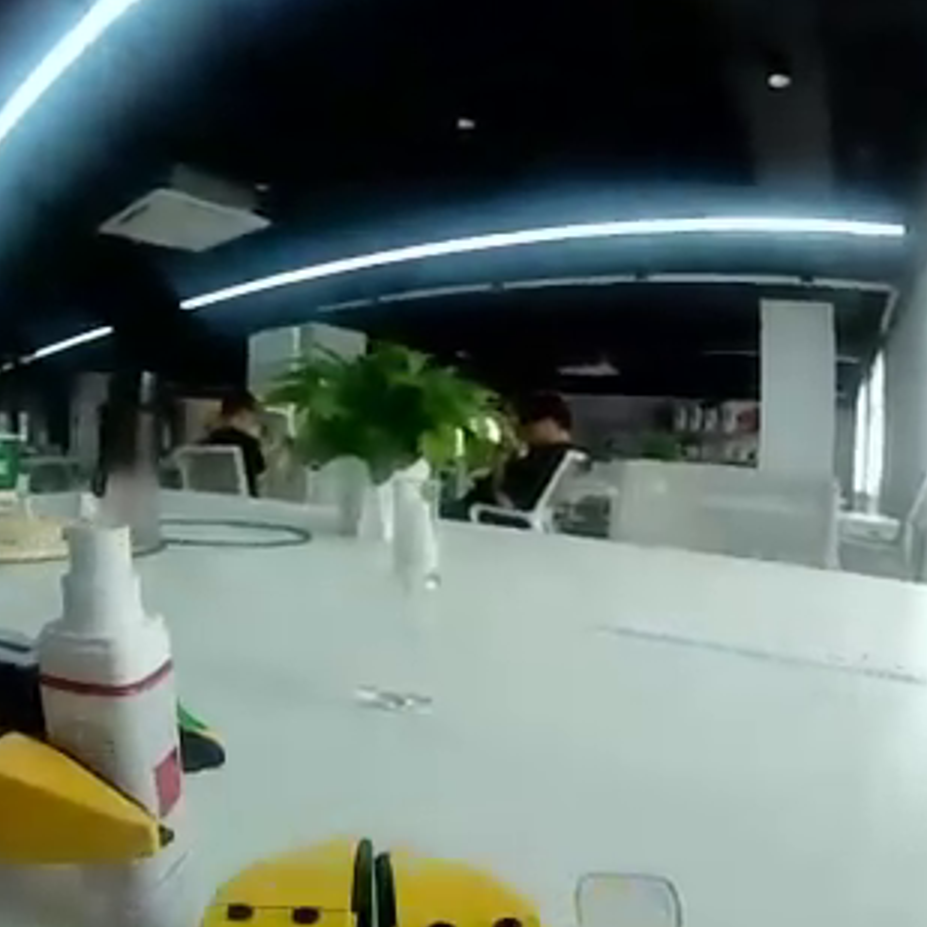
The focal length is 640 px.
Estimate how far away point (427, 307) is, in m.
5.467
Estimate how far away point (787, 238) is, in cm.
348.0
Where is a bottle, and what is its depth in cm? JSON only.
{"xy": [109, 700], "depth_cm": 13.0}
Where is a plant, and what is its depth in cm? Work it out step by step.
Location: (388, 409)
Edges: (299, 418), (497, 406)
Apparent size = sqrt((497 - 299)^2 + (418 - 406)^2) = 198 px
Real size: about 31.3 cm
Depth = focal length * real size / apparent size = 640 * 31.3 / 198 = 101.2 cm
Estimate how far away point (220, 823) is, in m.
0.208
